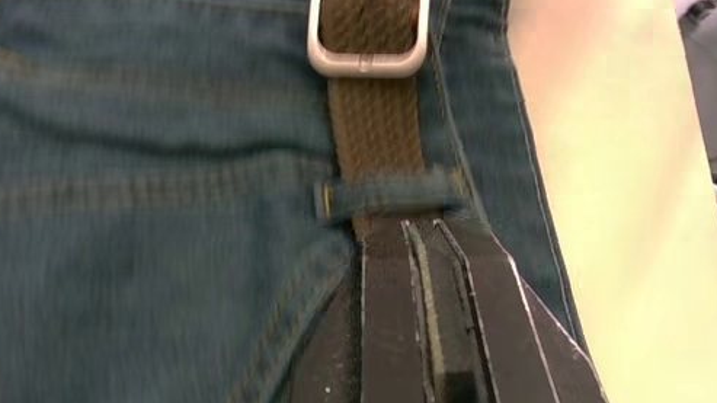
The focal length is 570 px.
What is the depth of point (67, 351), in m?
0.151
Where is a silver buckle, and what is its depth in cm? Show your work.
Location: (330, 64)
Opposite edges: (308, 14), (427, 18)
Size in pixels = √((427 − 308)² + (18 − 14)²) = 119 px
True size ≈ 3.8 cm
Depth = focal length × true size / size in pixels = 570 × 3.8 / 119 = 18.2 cm
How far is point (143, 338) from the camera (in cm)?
15.5
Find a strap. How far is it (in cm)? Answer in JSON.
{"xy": [370, 13], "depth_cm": 18.1}
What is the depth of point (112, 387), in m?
0.149
